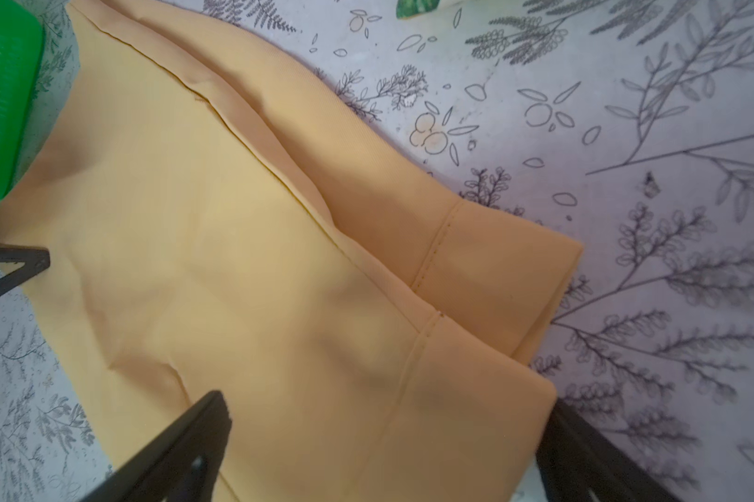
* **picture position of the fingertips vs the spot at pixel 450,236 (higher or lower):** lower
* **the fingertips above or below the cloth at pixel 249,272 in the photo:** below
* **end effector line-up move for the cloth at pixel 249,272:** left 6.3 centimeters, then up 0.5 centimeters
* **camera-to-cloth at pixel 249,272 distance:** 15.0 centimeters
